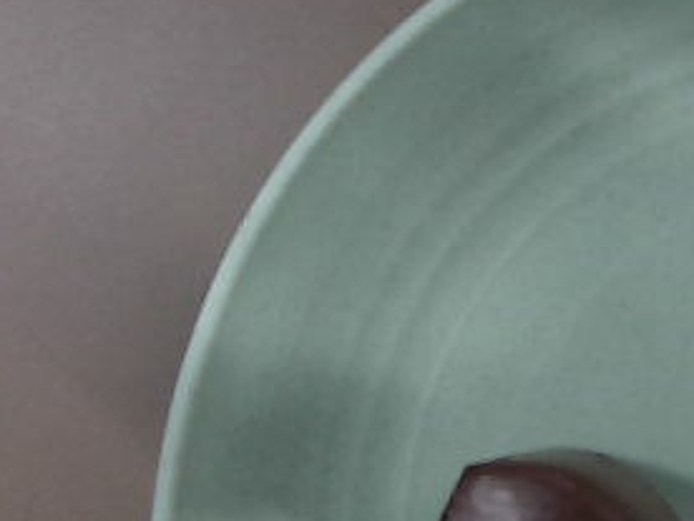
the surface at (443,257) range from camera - 18.4 cm
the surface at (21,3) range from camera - 22.7 cm
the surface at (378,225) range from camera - 18.1 cm
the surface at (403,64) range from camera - 17.1 cm
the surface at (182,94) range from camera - 21.3 cm
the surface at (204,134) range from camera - 21.1 cm
